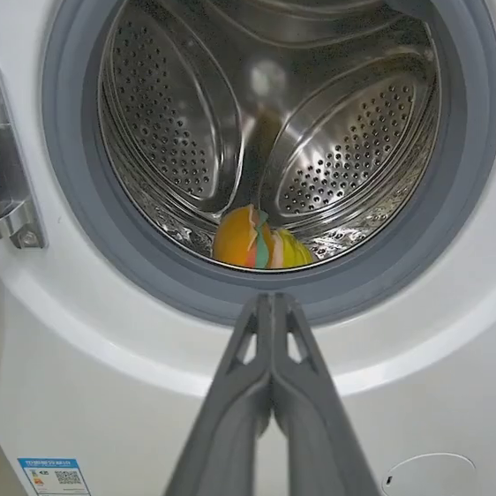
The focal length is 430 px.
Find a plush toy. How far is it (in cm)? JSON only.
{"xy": [251, 244], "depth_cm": 53.0}
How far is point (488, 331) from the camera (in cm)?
40.3
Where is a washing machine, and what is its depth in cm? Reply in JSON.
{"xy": [4, 134], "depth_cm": 31.5}
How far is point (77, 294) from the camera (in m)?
0.399
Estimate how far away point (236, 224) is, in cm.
57.1
